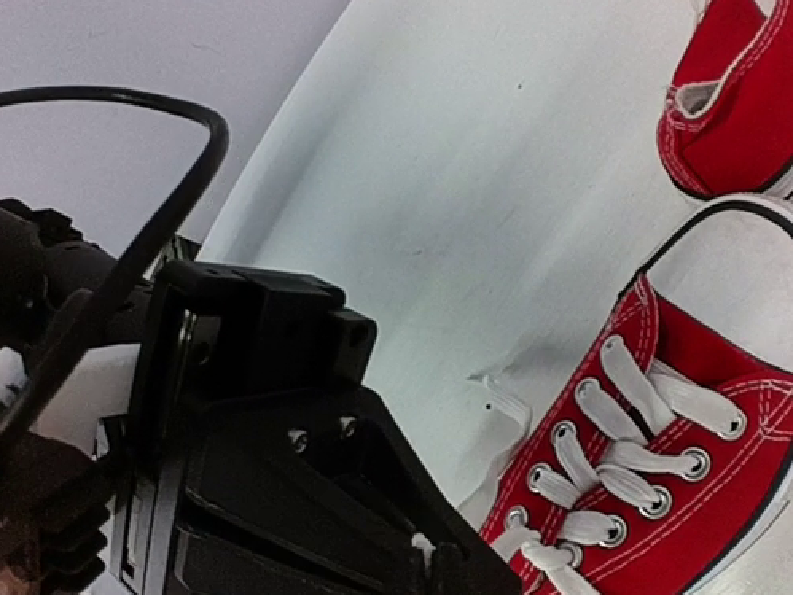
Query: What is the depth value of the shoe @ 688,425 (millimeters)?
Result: 146
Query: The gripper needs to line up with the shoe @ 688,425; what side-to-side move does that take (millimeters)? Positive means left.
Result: -73
